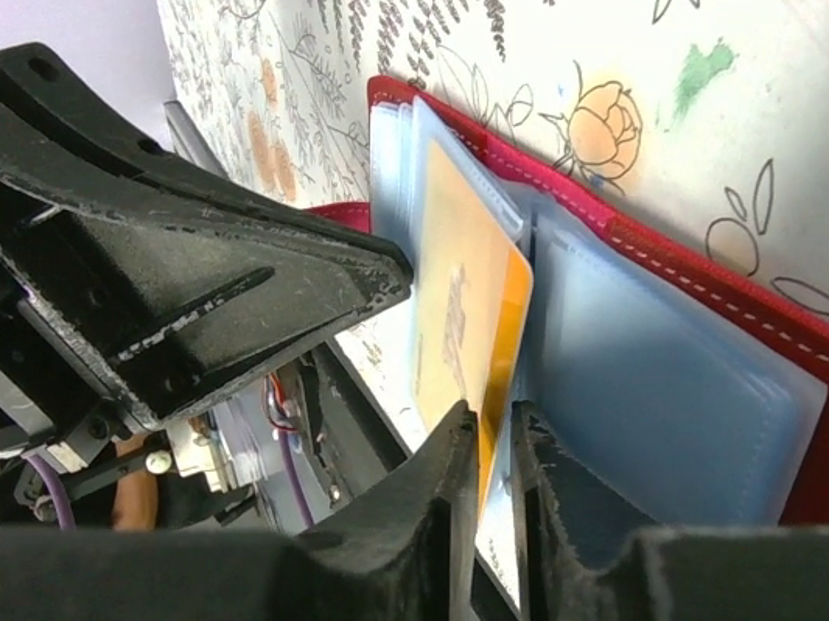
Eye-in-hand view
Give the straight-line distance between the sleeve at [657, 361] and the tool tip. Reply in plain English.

Distance from the claw tips to the sleeve at [657, 361] is estimated at 5.3 centimeters.

